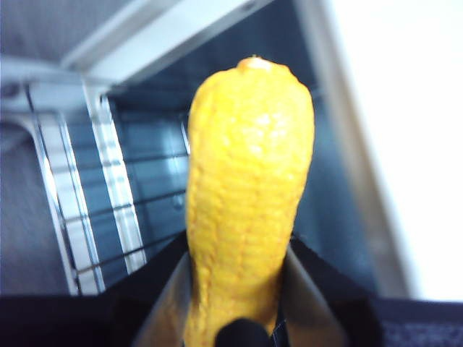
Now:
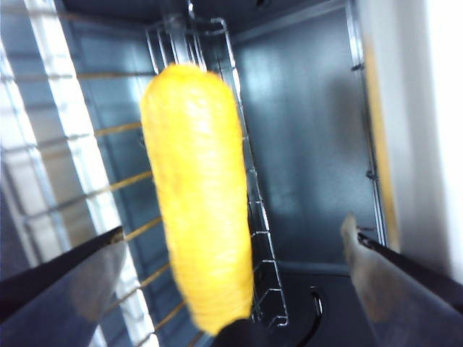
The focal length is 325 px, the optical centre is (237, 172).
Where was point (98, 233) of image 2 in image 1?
hidden
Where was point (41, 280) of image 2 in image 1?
on the gripper
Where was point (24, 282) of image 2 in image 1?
on the gripper
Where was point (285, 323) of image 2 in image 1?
on the gripper
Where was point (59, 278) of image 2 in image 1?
on the gripper
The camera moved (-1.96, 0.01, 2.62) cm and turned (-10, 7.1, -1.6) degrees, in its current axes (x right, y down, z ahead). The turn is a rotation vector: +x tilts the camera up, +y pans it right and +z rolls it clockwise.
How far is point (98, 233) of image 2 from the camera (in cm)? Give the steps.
Same point in image 1: hidden, so can't triangulate
Depth by eye ≈ 19.0 cm
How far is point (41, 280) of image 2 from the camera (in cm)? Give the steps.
Same point in image 1: it moves with the camera, so can't triangulate
Depth by eye ≈ 7.9 cm
